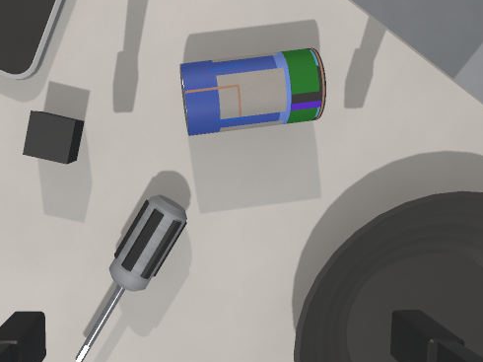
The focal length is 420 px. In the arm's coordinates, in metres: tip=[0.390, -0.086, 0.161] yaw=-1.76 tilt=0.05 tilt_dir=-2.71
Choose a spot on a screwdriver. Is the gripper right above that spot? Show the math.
Screwdriver: at (141, 254)
Spot straight below the gripper: (198, 239)
Error right in the image ≈ -0.027 m
Error up in the image ≈ -0.001 m
Image right, in the arm's axes = (cos(yaw), sin(yaw)) = (cos(-1.76), sin(-1.76)) = (-0.188, -0.982)
Image up, in the arm's axes = (-sin(yaw), cos(yaw)) = (0.982, -0.188)
Move = error right × image right + error up × image up = -0.027 × (-0.188, -0.982) + (-0.001) × (0.982, -0.188) = (0.004, 0.027) m
Goal = tip + move = (0.390, -0.086) + (0.004, 0.027) = (0.394, -0.059) m
Length of the move = √(0.004² + 0.027²) = 0.027 m
Lined up (within 0.02 m)? 0.027 ≥ 0.02, so no
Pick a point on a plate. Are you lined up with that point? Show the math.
Plate: at (463, 284)
Spot straight below the gripper: (198, 239)
Error right in the image ≈ 0.142 m
Error up in the image ≈ -0.025 m
Image right, in the arm's axes = (cos(yaw), sin(yaw)) = (cos(-1.76), sin(-1.76)) = (-0.188, -0.982)
Image up, in the arm's axes = (-sin(yaw), cos(yaw)) = (0.982, -0.188)
Move = error right × image right + error up × image up = 0.142 × (-0.188, -0.982) + (-0.025) × (0.982, -0.188) = (-0.051, -0.135) m
Goal = tip + move = (0.390, -0.086) + (-0.051, -0.135) = (0.339, -0.221) m
Length of the move = √((-0.051)² + (-0.135)²) = 0.144 m
Lined up (within 0.02 m)? 0.144 ≥ 0.02, so no
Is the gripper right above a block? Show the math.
Block: at (53, 137)
Spot straight below the gripper: (198, 239)
Error right in the image ≈ -0.067 m
Error up in the image ≈ 0.053 m
Image right, in the arm's axes = (cos(yaw), sin(yaw)) = (cos(-1.76), sin(-1.76)) = (-0.188, -0.982)
Image up, in the arm's axes = (-sin(yaw), cos(yaw)) = (0.982, -0.188)
Move = error right × image right + error up × image up = -0.067 × (-0.188, -0.982) + 0.053 × (0.982, -0.188) = (0.065, 0.056) m
Goal = tip + move = (0.390, -0.086) + (0.065, 0.056) = (0.455, -0.030) m
Length of the move = √(0.065² + 0.056²) = 0.086 m
Lined up (within 0.02 m)? 0.086 ≥ 0.02, so no
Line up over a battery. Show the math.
Battery: at (252, 91)
Spot straight below the gripper: (198, 239)
Error right in the image ≈ 0.021 m
Error up in the image ≈ 0.074 m
Image right, in the arm's axes = (cos(yaw), sin(yaw)) = (cos(-1.76), sin(-1.76)) = (-0.188, -0.982)
Image up, in the arm's axes = (-sin(yaw), cos(yaw)) = (0.982, -0.188)
Move = error right × image right + error up × image up = 0.021 × (-0.188, -0.982) + 0.074 × (0.982, -0.188) = (0.069, -0.035) m
Goal = tip + move = (0.390, -0.086) + (0.069, -0.035) = (0.459, -0.121) m
Length of the move = √(0.069² + (-0.035)²) = 0.077 m
Lined up already (within 0.02 m)? 0.077 ≥ 0.02, so no
